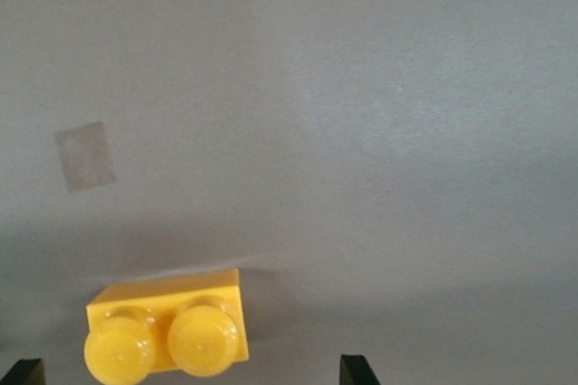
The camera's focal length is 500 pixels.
**Tell me how much farther the gripper must advance to line up with the yellow block @ (170, 330). Report lengths in meters. Reply in plain English.**
0.02 meters from the fingertips.

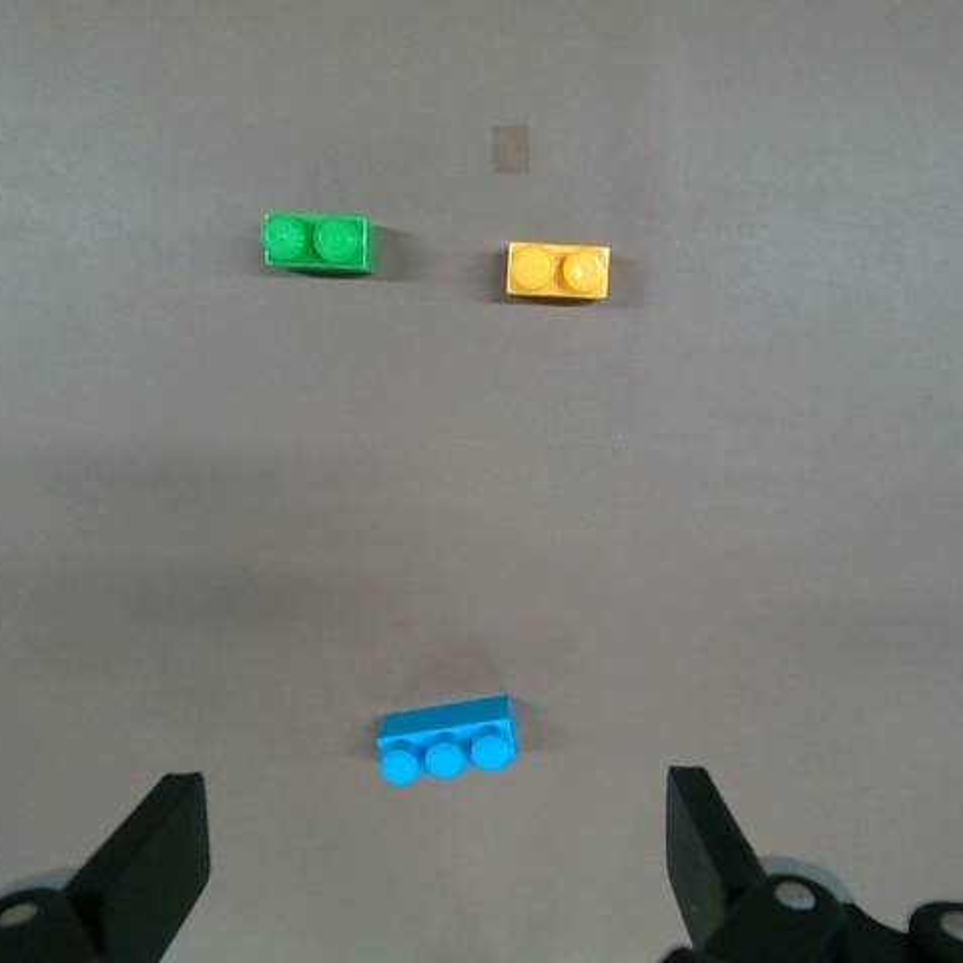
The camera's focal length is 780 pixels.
**Tell me how much farther the gripper must advance to line up with the green brick. Report lengths in meters. Reply in plain English.**
0.33 meters from the fingertips.

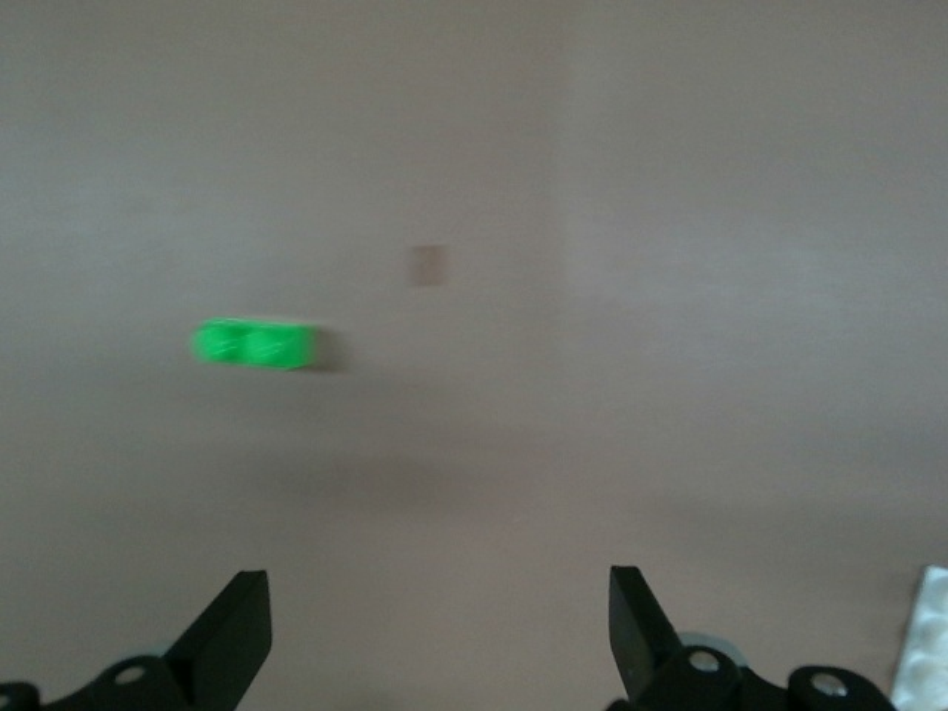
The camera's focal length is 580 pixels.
**Tell me how much farther the gripper must advance to line up with the green brick. Report lengths in meters. Reply in plain English.**
0.23 meters from the fingertips.

